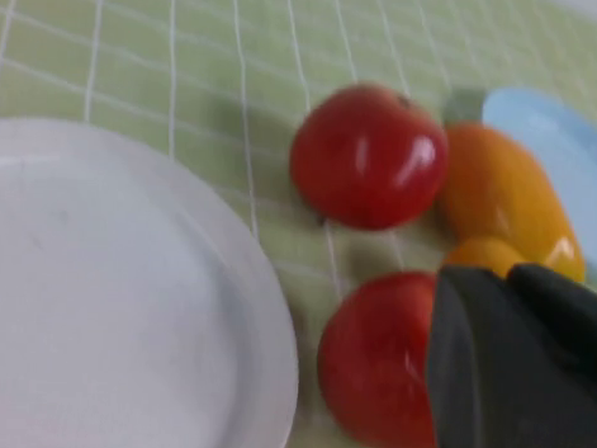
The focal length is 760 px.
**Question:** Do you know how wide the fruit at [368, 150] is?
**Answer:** 7.6cm

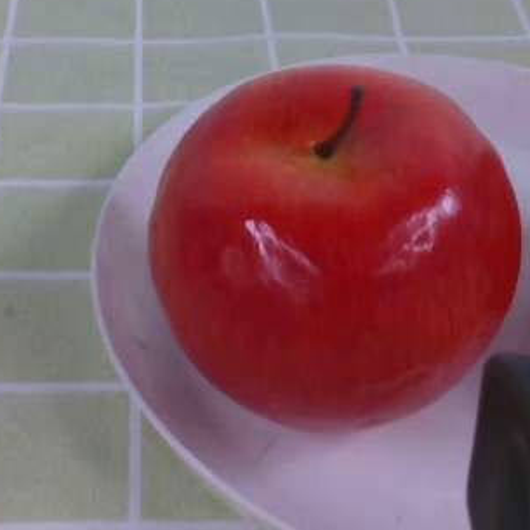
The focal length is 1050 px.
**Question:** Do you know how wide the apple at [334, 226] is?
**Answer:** 7.9cm

